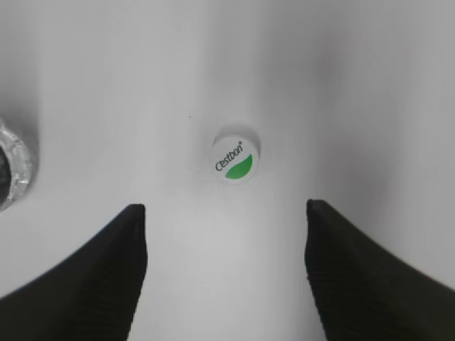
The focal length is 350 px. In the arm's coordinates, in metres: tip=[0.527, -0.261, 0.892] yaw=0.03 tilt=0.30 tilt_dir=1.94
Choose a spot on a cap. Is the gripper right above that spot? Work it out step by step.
Cap: pixel (237, 159)
Where the gripper would land: (238, 179)
Error right in the image ≈ -0.001 m
Error up in the image ≈ 0.012 m
Image right, in the arm's axes = (cos(yaw), sin(yaw)) = (cos(0.03), sin(0.03)) = (1.000, 0.030)
Image up, in the arm's axes = (-sin(yaw), cos(yaw)) = (-0.030, 1.000)
Move = error right * image right + error up * image up = -0.001 * (1.000, 0.030) + 0.012 * (-0.030, 1.000) = (-0.001, 0.012) m
Goal = tip + move = (0.527, -0.261) + (-0.001, 0.012) = (0.526, -0.249) m
Distance to move = sqrt((-0.001)^2 + 0.012^2) = 0.012 m
Lined up (within 0.02 m)? 0.012 < 0.02, so yes
